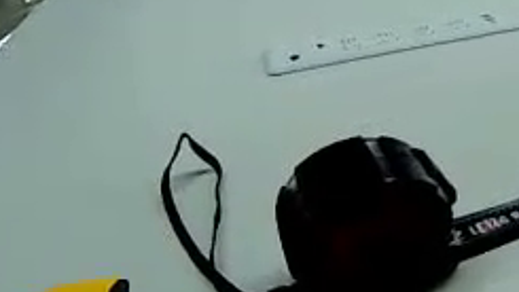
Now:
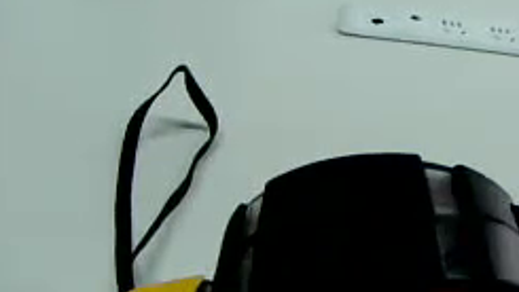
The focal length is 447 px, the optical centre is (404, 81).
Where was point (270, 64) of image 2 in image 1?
[233, 113]
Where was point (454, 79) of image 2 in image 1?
[363, 82]
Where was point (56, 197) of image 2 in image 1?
[133, 252]
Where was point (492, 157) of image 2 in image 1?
[404, 127]
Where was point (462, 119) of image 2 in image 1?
[377, 108]
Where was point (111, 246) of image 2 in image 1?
[189, 263]
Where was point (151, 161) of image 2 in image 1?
[188, 203]
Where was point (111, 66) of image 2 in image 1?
[118, 153]
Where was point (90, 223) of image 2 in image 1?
[167, 256]
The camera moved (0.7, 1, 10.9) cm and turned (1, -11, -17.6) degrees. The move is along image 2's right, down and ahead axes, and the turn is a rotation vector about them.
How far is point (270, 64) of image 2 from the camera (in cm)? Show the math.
In image 1: (233, 113)
Lens distortion: too large to triangulate
Depth by eye ≈ 27.3 cm
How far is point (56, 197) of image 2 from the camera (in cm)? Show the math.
In image 1: (133, 252)
Lens distortion: too large to triangulate
Depth by eye ≈ 15.2 cm
